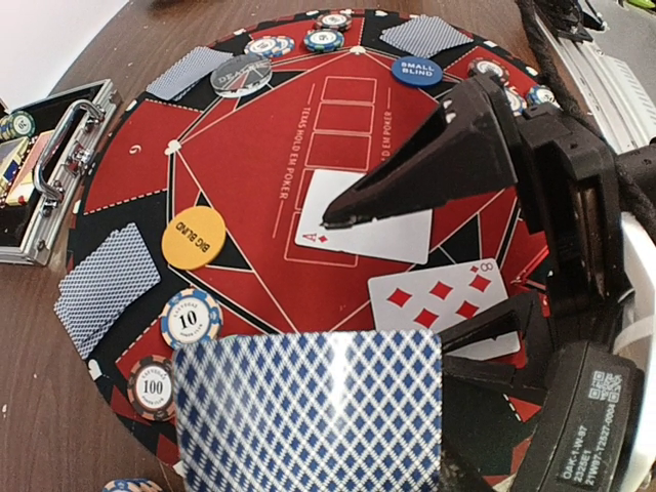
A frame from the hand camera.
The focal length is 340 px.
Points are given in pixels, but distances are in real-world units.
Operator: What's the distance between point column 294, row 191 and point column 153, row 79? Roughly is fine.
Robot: Around 251 millimetres.
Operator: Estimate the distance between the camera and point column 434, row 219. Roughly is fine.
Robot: About 222 millimetres.
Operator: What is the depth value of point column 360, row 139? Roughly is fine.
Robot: 253 millimetres.
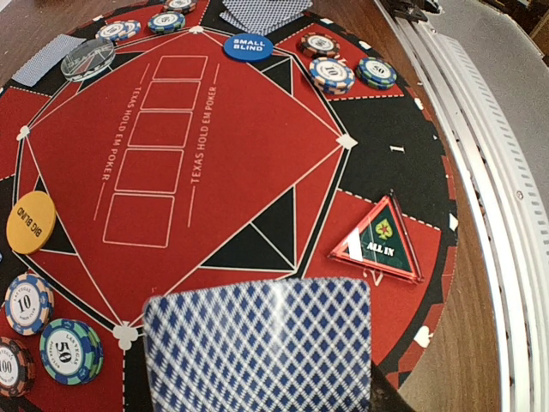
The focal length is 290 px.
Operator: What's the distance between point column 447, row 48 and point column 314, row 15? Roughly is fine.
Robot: Around 199 millimetres.
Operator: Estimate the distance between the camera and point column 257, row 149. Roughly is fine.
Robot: About 203 millimetres.
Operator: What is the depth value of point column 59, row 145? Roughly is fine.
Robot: 183 millimetres.
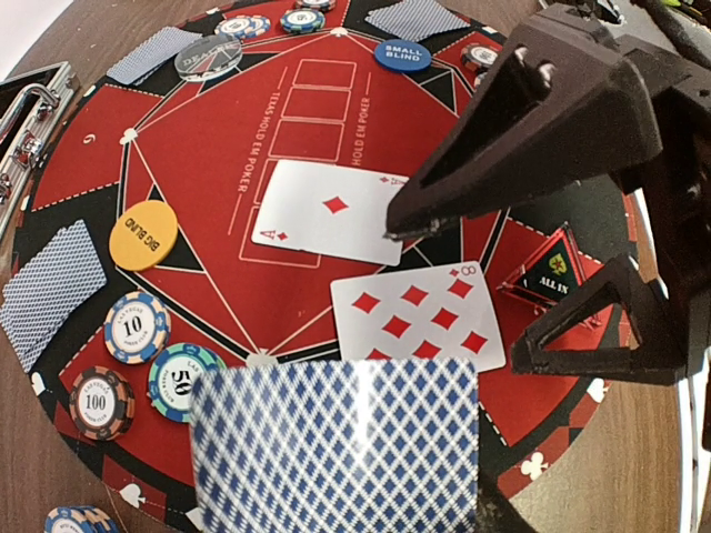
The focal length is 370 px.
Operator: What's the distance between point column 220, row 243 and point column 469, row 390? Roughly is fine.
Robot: Around 173 millimetres.
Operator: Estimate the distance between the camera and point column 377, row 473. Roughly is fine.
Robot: About 65 millimetres.
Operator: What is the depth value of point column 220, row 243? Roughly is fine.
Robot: 204 millimetres.
